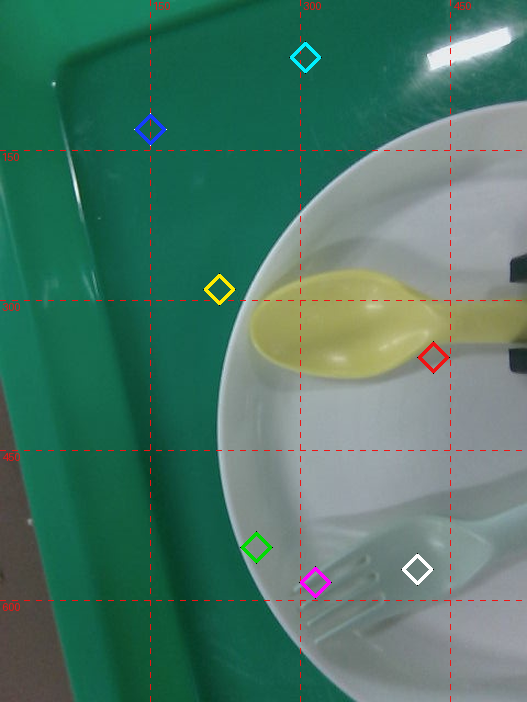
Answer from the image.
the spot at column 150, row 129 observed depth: 191 mm
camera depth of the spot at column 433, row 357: 171 mm
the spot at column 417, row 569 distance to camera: 164 mm
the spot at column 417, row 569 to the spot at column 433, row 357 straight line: 66 mm
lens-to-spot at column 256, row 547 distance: 161 mm
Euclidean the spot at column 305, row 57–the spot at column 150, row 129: 60 mm
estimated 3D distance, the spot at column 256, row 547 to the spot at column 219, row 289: 83 mm
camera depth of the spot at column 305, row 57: 184 mm
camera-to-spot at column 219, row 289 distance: 185 mm
